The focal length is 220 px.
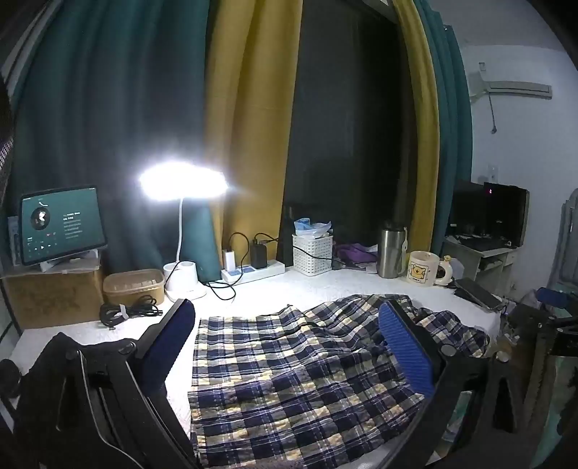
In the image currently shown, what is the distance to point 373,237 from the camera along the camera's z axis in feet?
3.002

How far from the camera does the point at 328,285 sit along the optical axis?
59.9 centimetres

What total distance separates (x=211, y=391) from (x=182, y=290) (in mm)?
351

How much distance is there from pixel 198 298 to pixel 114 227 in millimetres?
288

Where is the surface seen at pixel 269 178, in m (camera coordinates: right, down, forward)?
(-0.051, -0.170, 0.608)

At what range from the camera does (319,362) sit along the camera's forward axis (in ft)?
0.873

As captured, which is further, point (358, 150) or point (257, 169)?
point (358, 150)

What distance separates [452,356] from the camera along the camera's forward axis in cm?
5.3

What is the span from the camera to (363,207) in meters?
0.904

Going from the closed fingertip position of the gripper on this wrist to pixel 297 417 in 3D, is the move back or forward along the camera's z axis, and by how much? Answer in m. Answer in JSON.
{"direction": "forward", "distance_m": 0.062}

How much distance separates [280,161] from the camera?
1.963 ft

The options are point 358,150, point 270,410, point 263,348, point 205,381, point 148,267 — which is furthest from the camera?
point 358,150

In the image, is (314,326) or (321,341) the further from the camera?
(314,326)

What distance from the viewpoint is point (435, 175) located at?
2.491 feet

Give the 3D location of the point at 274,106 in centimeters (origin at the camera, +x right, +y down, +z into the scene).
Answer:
(-3.5, -36.0, 52.7)

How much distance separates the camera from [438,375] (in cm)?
5.1

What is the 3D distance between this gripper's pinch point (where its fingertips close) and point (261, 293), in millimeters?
448

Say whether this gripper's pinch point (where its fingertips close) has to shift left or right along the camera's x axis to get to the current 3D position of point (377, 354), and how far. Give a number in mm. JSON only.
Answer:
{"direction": "right", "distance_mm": 133}

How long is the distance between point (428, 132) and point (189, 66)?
2.968ft

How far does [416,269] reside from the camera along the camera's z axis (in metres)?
0.550

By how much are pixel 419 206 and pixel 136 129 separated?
3.369 ft

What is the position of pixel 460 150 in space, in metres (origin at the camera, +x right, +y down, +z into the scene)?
(1.203, -0.612, 1.107)

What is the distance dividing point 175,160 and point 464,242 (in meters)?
1.454

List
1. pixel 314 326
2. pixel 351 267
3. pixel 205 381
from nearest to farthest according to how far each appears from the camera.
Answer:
pixel 205 381, pixel 314 326, pixel 351 267

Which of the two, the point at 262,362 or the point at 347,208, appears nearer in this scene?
the point at 262,362

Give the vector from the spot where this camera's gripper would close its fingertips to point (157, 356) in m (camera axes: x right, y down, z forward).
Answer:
(-0.048, 0.009, -0.067)

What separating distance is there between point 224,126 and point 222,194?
0.175m
